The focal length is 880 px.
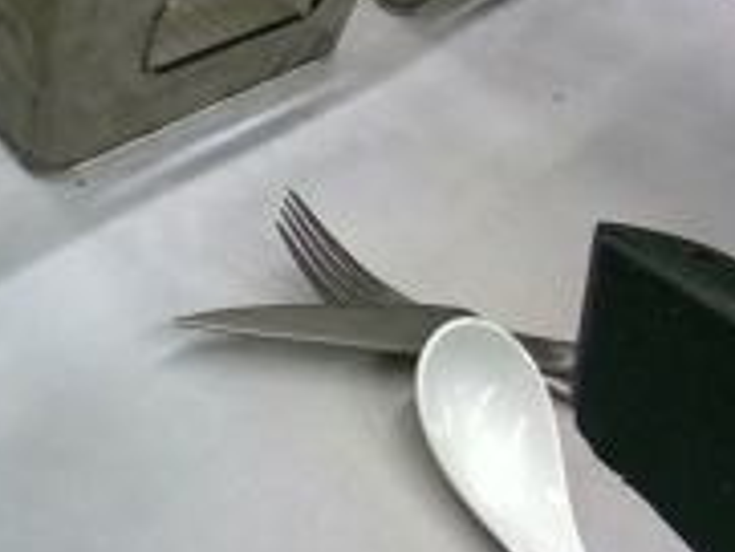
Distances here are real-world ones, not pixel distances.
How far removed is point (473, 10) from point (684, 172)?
116mm

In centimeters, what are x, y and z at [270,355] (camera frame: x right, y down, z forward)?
(-2.9, 2.3, 26.0)

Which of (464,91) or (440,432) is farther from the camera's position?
(464,91)

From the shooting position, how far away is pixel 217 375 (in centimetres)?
24.9

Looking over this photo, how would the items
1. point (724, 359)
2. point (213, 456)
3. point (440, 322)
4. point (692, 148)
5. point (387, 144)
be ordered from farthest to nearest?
point (692, 148) > point (387, 144) > point (440, 322) > point (213, 456) > point (724, 359)

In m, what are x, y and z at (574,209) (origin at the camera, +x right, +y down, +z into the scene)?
(0.076, -0.026, 0.356)

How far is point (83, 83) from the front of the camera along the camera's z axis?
0.244 m

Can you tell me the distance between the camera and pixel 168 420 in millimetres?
234

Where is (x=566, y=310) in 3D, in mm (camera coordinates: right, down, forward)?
(64, 11, 319)

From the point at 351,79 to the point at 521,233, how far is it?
0.090 metres

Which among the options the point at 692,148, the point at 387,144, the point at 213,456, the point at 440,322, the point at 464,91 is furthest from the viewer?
the point at 692,148

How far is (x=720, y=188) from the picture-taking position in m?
0.398

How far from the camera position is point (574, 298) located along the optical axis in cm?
32.3

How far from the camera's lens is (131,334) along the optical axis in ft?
0.806

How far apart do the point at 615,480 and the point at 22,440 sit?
17.0 cm

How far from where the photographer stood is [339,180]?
1.041ft

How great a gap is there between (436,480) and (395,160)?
0.417ft

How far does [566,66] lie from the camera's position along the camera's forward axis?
419 mm

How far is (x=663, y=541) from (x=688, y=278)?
20.4cm

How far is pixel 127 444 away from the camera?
0.225 metres

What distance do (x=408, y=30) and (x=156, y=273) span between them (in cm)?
18.8

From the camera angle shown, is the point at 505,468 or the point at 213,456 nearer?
the point at 213,456

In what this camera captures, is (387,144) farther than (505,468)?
Yes
